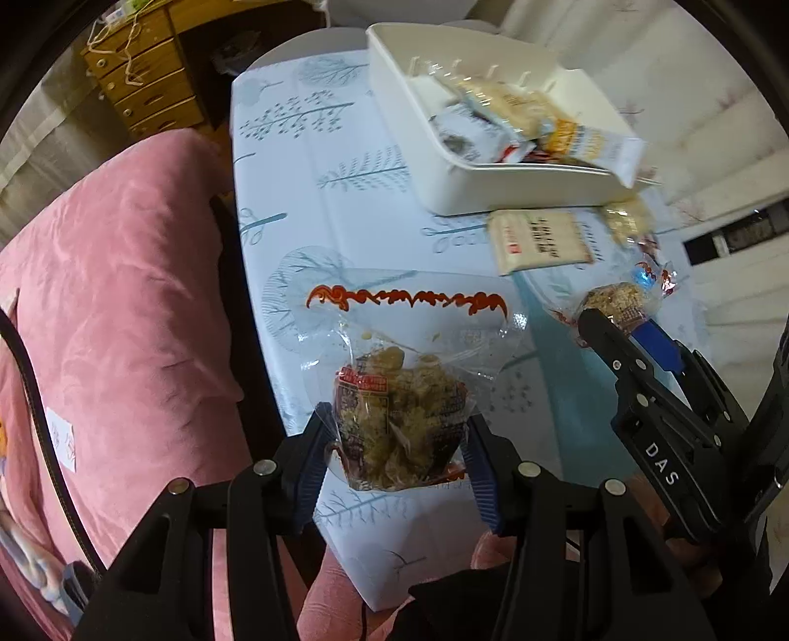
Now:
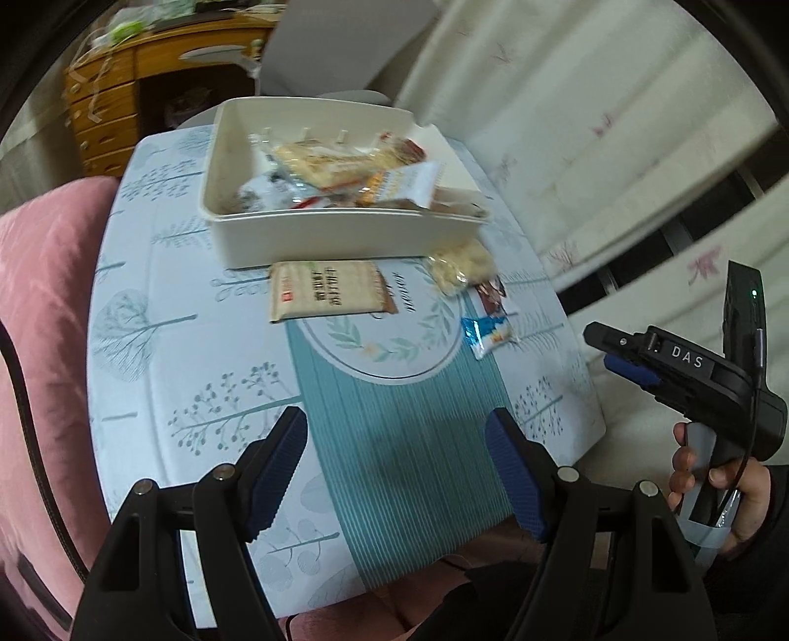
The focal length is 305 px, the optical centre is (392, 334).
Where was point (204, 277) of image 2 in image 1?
[412, 226]
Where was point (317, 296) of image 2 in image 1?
[539, 248]
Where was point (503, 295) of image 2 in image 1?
[656, 247]
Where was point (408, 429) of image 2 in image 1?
[608, 374]
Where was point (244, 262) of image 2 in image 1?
[460, 209]
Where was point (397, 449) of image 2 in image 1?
[602, 393]
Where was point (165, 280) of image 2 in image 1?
[359, 231]
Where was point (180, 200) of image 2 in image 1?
[336, 135]
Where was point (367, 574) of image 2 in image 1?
hidden
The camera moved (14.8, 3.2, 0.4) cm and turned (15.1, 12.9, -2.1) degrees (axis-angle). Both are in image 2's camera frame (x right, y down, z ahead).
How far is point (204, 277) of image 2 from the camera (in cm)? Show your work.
Same point in image 1: (412, 226)
Lens distortion: too large to triangulate
Depth by eye ≈ 25.9 cm
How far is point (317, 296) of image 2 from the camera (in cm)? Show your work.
Same point in image 1: (539, 248)
Lens distortion: too large to triangulate
Depth by eye ≈ 28.1 cm
